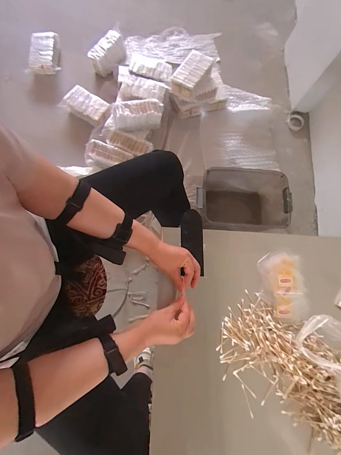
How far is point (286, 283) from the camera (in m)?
0.590
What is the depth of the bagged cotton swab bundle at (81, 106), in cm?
114.5
